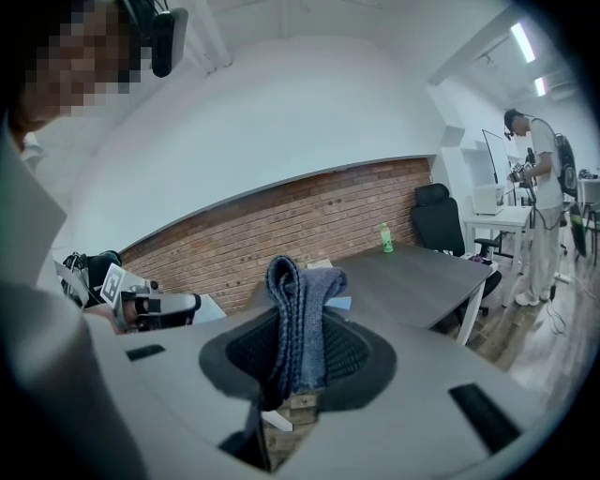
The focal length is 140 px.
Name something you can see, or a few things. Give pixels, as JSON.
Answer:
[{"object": "person", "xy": [537, 211]}]

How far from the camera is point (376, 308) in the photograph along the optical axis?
1.500 feet

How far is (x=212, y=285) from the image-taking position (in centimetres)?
108.7

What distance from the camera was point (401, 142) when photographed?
86.3 cm

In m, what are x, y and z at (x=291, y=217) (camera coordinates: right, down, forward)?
(-0.055, -0.143, 1.046)

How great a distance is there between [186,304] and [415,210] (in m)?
1.439

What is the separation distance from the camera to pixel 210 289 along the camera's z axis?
3.576 ft

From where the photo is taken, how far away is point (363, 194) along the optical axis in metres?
1.039

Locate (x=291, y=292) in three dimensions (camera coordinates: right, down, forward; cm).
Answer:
(-0.5, 3.9, 9.6)

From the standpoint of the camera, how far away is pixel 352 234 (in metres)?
1.072

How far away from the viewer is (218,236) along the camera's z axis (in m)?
1.047

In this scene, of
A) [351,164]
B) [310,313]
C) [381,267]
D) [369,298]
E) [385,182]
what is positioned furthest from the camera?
[385,182]

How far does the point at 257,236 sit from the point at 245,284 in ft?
1.363

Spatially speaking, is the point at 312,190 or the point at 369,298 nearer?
the point at 369,298

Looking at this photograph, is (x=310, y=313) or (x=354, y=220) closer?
(x=310, y=313)

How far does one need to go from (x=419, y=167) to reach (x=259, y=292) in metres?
1.758

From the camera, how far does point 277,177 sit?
2.868 ft

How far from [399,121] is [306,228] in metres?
1.234
